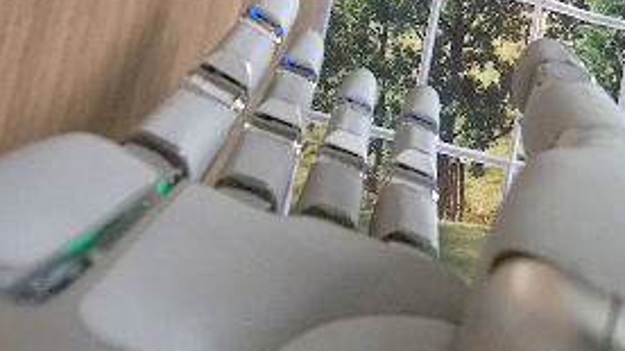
Give the depth of the spot at pixel (467, 114) relative to the camera. 24.1 in
Need to know how much deeper the spot at pixel (98, 116) is than the spot at pixel (73, 266). 4.0 in
Compute the depth of the spot at pixel (223, 89) in camera coordinates. 4.8 in
Under 3.9 in from the camera, the spot at pixel (39, 216)? yep
